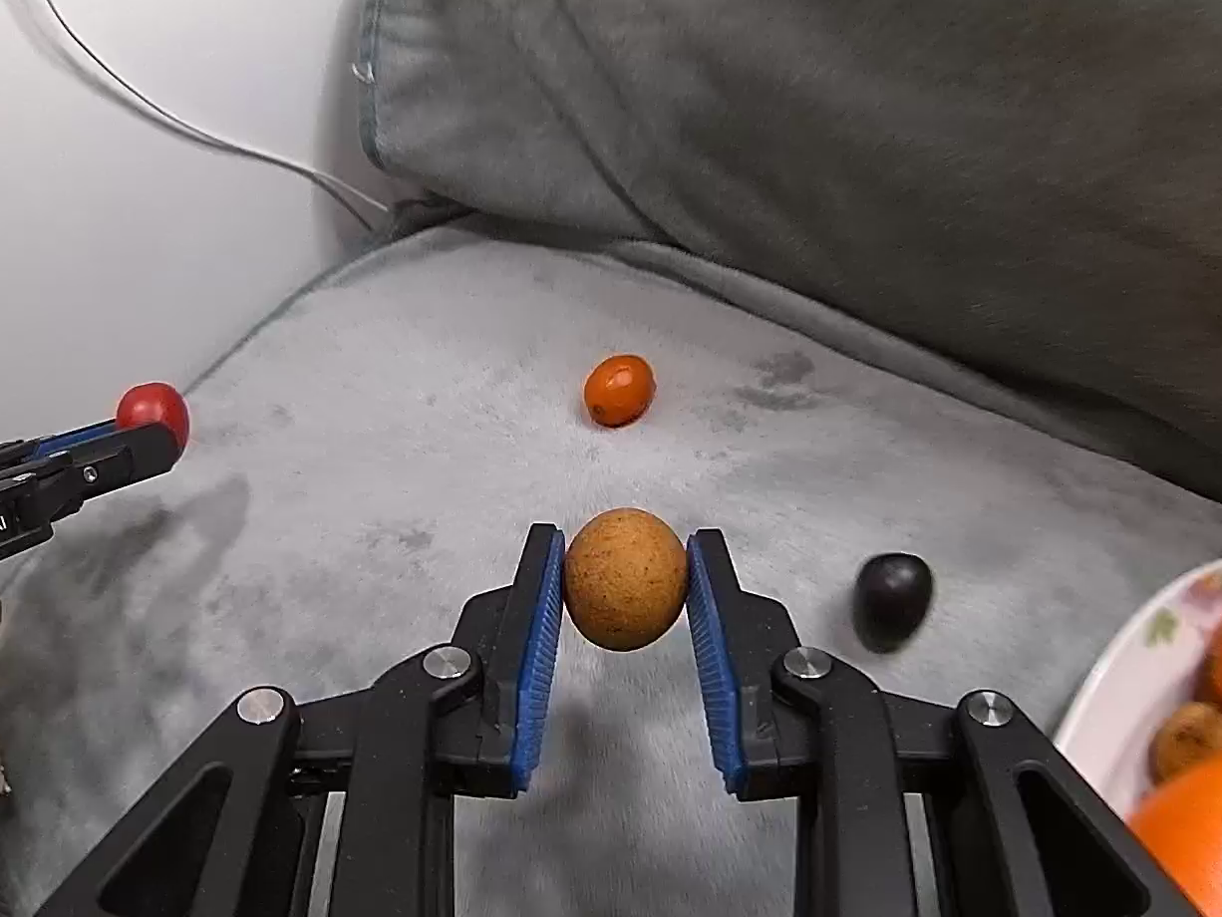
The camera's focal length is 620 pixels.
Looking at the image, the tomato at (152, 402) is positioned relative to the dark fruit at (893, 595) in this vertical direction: up.
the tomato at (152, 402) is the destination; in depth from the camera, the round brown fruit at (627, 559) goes farther
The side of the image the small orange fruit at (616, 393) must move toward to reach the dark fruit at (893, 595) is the right.
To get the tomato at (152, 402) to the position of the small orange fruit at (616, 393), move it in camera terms 17 cm to the right, 0 cm up and 5 cm forward.
